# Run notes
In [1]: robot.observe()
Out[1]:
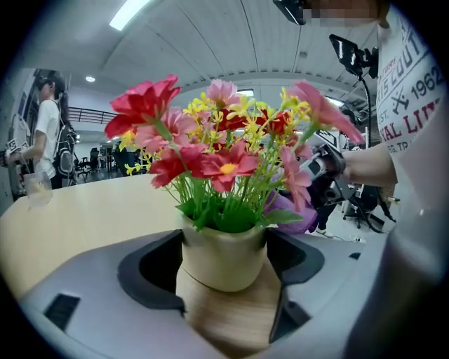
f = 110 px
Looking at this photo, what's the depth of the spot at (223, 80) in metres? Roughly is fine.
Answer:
2.0
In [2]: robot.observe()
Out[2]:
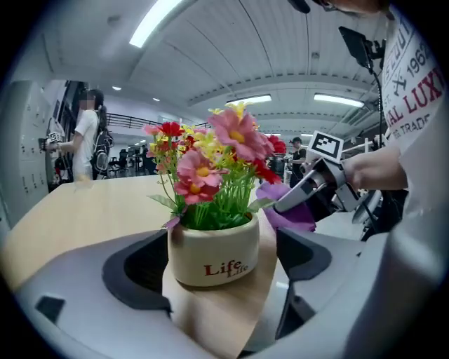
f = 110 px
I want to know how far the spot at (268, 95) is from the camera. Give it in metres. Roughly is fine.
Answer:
2.0
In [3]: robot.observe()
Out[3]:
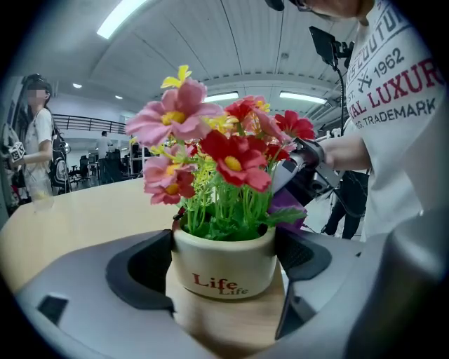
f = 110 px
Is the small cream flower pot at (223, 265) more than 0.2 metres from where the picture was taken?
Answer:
no
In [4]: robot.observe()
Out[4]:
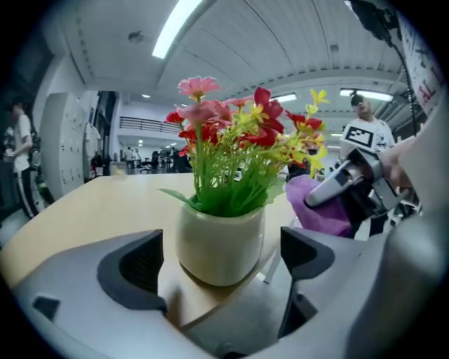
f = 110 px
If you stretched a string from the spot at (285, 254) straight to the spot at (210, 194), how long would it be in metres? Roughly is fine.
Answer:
0.1
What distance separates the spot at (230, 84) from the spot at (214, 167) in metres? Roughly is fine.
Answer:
3.2
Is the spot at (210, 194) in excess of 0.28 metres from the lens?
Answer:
no
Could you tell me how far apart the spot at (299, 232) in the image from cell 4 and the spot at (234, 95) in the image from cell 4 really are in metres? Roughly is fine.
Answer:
3.7
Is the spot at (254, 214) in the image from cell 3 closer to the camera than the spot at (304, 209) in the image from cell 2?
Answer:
yes
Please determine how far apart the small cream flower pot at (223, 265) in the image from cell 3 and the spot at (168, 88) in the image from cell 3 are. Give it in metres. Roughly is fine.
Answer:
3.7
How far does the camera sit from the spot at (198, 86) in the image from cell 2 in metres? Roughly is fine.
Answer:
2.4
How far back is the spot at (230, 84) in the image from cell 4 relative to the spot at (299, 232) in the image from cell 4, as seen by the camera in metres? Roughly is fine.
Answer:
2.1
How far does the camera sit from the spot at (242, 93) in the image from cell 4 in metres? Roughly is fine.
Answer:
2.5
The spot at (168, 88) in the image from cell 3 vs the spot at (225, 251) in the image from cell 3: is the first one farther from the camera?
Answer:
yes
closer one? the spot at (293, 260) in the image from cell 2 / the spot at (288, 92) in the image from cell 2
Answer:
spot at (293, 260) in the image from cell 2
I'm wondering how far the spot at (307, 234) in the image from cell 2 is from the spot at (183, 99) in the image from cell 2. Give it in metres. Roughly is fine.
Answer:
4.2
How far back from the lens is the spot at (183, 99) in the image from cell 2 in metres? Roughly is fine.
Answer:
2.9
